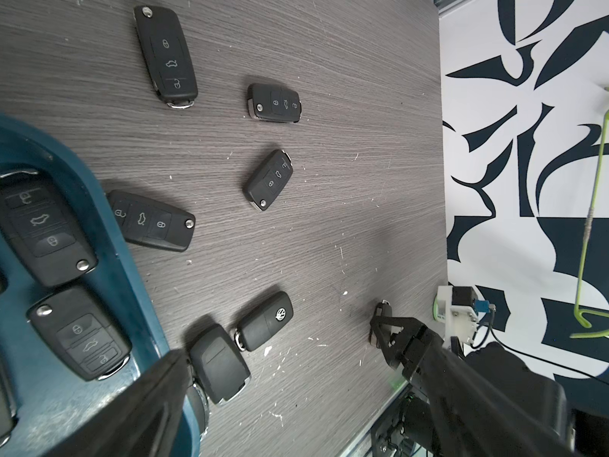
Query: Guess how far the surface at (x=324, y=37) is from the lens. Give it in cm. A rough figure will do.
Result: 34
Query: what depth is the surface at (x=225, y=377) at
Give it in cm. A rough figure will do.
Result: 24
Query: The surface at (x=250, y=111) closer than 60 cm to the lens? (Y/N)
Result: Y
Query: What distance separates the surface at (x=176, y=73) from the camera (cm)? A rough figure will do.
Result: 20
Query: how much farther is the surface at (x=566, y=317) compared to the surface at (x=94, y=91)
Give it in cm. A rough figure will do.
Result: 37
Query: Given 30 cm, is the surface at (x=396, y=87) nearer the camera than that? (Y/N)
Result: N
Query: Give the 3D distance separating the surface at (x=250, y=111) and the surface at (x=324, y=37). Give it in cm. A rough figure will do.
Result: 17
